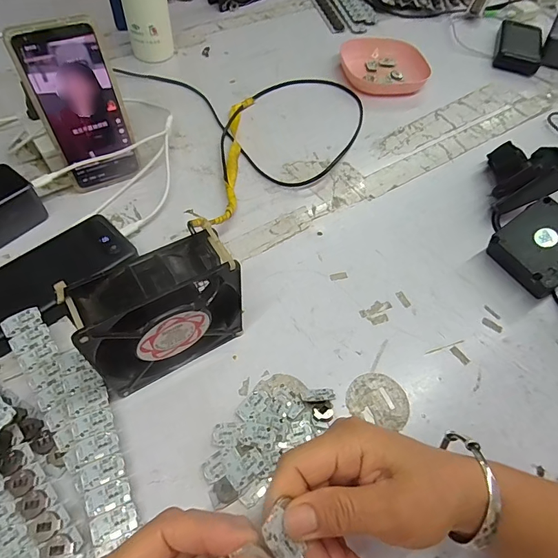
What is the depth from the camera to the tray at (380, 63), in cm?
63.9
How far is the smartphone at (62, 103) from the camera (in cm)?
41.7
